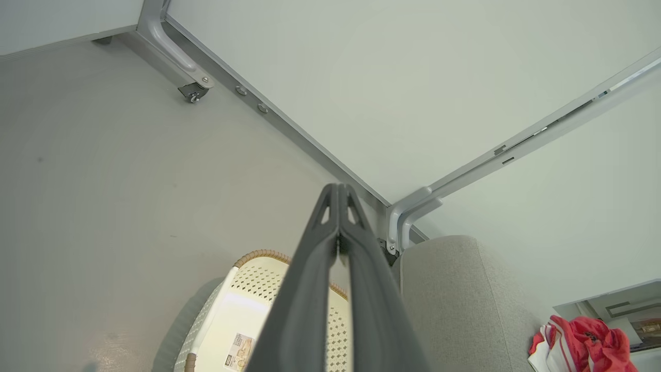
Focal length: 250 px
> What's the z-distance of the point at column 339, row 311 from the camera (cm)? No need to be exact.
50 cm
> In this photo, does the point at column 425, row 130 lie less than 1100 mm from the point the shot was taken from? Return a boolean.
True
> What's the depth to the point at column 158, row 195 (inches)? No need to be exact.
20 in
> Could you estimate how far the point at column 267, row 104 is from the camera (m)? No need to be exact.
0.80 m
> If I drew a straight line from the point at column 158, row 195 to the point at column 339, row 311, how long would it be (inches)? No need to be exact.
17 in
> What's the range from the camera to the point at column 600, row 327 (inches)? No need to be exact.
18 in
